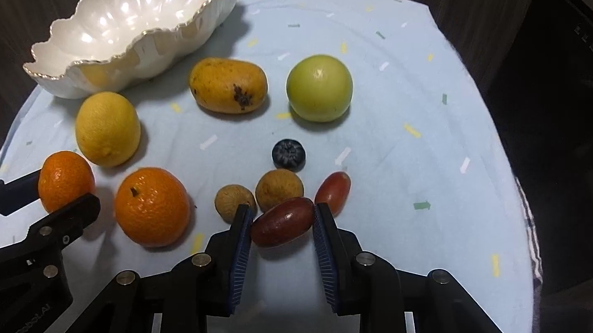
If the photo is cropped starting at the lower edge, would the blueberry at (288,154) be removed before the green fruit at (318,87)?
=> Yes
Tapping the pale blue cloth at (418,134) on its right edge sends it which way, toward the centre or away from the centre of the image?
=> Toward the centre
